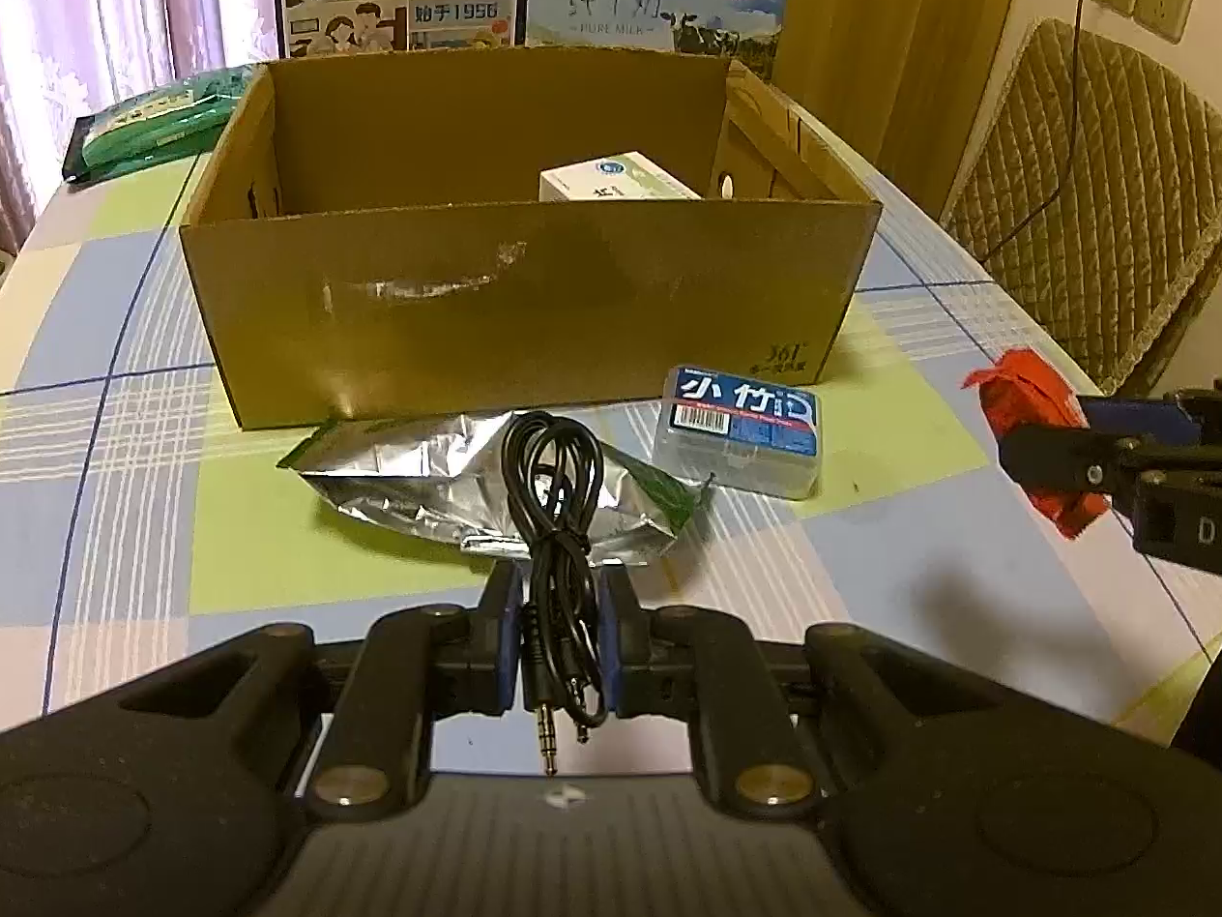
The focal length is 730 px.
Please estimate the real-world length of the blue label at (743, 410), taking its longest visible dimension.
7.7 cm.
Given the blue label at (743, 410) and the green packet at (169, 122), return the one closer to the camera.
The blue label.
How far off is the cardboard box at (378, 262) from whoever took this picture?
30.8 cm.
